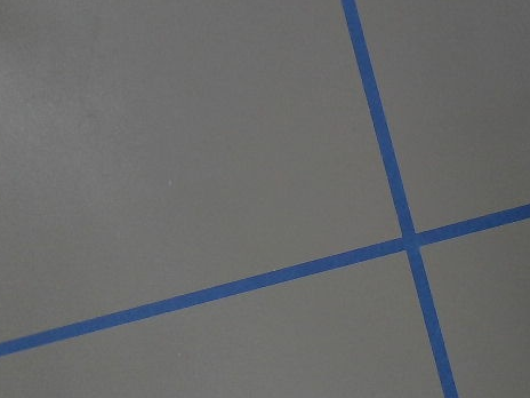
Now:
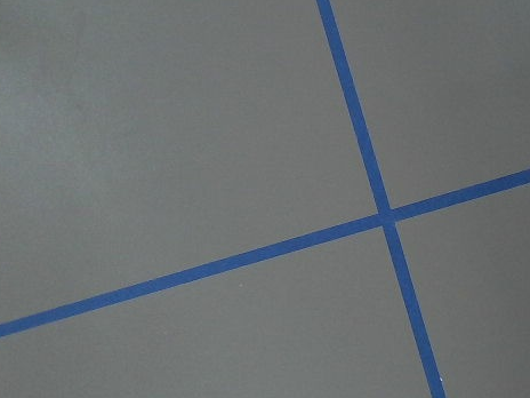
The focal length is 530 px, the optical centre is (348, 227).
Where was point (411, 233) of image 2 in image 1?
[436, 259]
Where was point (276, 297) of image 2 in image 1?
[295, 321]
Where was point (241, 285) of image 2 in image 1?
[258, 307]
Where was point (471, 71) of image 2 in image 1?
[503, 91]
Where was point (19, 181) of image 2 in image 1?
[29, 192]
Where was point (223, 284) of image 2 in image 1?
[239, 305]
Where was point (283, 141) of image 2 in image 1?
[305, 158]
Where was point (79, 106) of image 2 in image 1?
[92, 116]
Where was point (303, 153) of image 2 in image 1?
[325, 172]
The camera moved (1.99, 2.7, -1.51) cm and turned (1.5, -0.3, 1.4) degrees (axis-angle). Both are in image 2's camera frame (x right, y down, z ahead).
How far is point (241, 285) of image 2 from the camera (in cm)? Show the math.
Match in image 1: (258, 307)
Lens distortion: small
Without the rotation = (258, 307) rotated by (-1.5, 0.3, -1.4) degrees = (263, 323)
Shift in y = 323 - 285 = 38 px
Pixels from centre = 323 - 227 = 96 px
Depth = (focal length * move down - pixels from centre * move ahead) / shift = (530 * 2.7 - 96 * (-1.51)) / 38 = (1431 - (-144.96)) / 38 = 1575.96 / 38 = 41.5 cm
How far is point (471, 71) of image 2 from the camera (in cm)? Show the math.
Match in image 1: (503, 91)
Lens distortion: small
Without the rotation = (503, 91) rotated by (-1.5, 0.3, -1.4) degrees = (502, 102)
Shift in x = 502 - 471 = 31 px
Pixels from centre = 502 - 348 = 154 px
Depth = (focal length * move right - pixels from centre * move ahead) / shift = (530 * 1.99 - 154 * (-1.51)) / 31 = (1054.7 - (-232.54)) / 31 = 1287.24 / 31 = 41.5 cm
